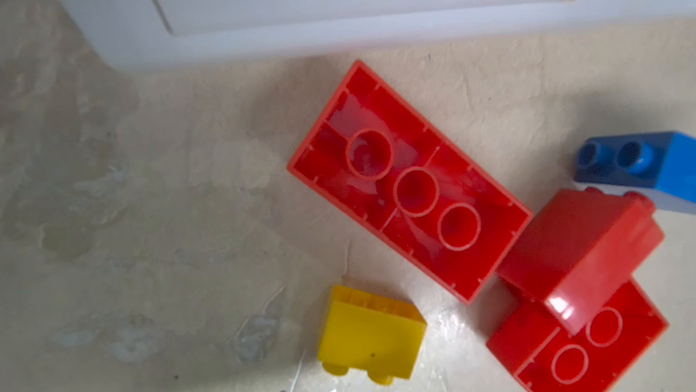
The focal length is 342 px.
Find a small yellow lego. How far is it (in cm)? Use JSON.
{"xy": [370, 335], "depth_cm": 10.8}
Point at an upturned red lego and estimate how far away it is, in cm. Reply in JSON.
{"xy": [408, 182], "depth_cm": 10.0}
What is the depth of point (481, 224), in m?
0.10
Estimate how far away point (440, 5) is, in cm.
7.6
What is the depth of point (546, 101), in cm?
12.0
